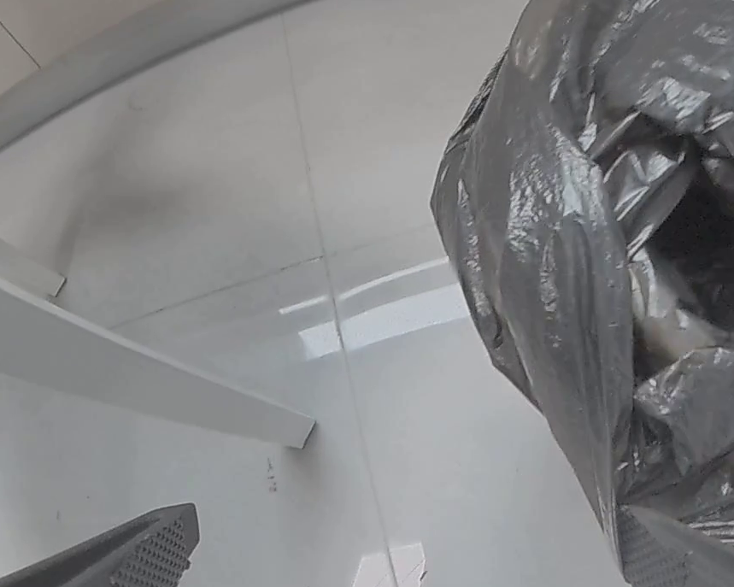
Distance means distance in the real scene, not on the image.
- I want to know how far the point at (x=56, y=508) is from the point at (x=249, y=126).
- It comes to 474 mm.
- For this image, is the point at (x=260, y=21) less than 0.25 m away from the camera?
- no
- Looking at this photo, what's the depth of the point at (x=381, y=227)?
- Maybe 409 mm.
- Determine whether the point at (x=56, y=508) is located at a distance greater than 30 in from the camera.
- no
